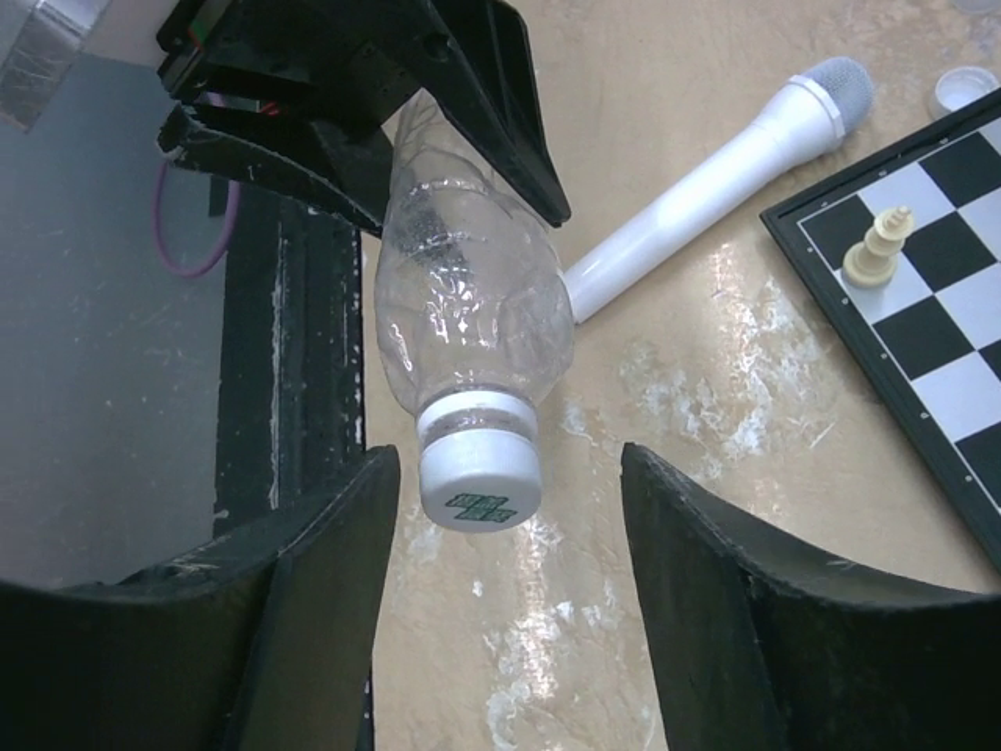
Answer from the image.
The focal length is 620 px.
Which is the shorter object by length in real life, the bottle or the white cap seen at [480, 473]? The white cap
The white cap seen at [480, 473] stays where it is. Does the chessboard seen at [923, 335] need to be moved left or right to reach it? Left
From the viewpoint of the camera, is the chessboard seen at [923, 335] to the right or left of the bottle? Right
Keeping the white cap seen at [480, 473] where it is, which way must the white microphone be moved to reach it, right or left? Left
What depth direction, closer to the camera or farther from it, takes the white microphone to the bottle? Closer
